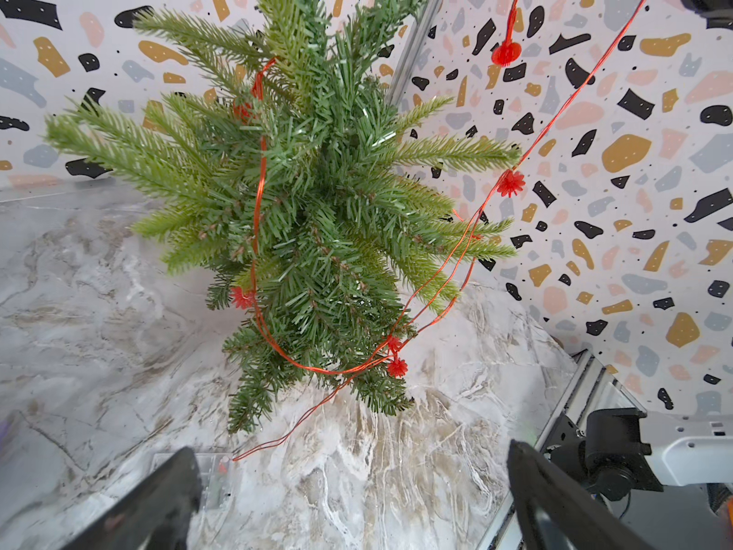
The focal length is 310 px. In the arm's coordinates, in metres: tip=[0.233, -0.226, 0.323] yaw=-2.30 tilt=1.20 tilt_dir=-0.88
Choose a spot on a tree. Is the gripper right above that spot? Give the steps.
Tree: pixel (356, 232)
Where the gripper would land: (253, 534)
Error right in the picture ~ 0.016 m
Error up in the picture ~ 0.151 m
Picture right, in the arm's axes = (cos(yaw), sin(yaw)) = (cos(-2.30), sin(-2.30)) = (-0.666, -0.746)
Picture up, in the arm's axes = (-sin(yaw), cos(yaw)) = (0.746, -0.666)
Move = error right * picture right + error up * picture up = 0.016 * (-0.666, -0.746) + 0.151 * (0.746, -0.666) = (0.102, -0.113) m
New position = tip + move = (0.233, -0.226) + (0.102, -0.113) = (0.335, -0.339) m
Length of the move = sqrt(0.102**2 + (-0.113)**2) = 0.152 m
Lined up (within 0.02 m)? 0.152 >= 0.02, so no
